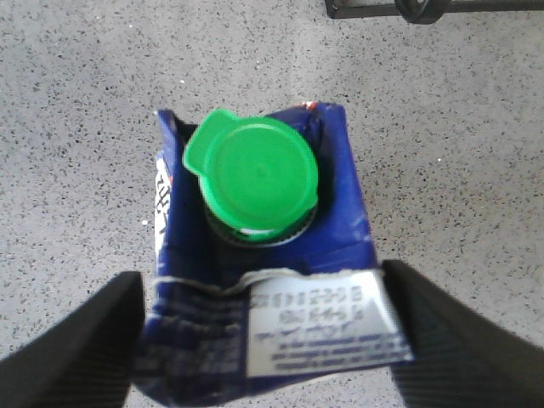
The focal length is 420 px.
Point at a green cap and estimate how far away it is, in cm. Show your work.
Pixel: (252, 178)
Endpoints: (201, 122), (306, 222)
Size in pixels = √((306 - 201)² + (222 - 122)²) = 145 px
Physical size ≈ 3.8 cm
Distance = focal length · physical size / size in pixels = 420 · 3.8 / 145 = 11.0 cm
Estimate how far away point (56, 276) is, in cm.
28.0
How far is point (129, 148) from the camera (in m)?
0.301
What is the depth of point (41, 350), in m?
0.073
